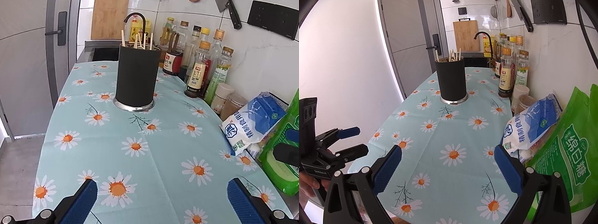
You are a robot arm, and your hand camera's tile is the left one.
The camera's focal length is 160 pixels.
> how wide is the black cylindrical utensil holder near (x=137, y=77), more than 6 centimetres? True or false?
true
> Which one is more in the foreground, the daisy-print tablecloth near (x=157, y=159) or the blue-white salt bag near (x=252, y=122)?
daisy-print tablecloth
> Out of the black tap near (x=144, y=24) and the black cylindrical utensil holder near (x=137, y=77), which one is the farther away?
black tap
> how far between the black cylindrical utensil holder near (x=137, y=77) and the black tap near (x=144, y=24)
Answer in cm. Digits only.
83
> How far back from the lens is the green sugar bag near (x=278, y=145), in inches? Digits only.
5
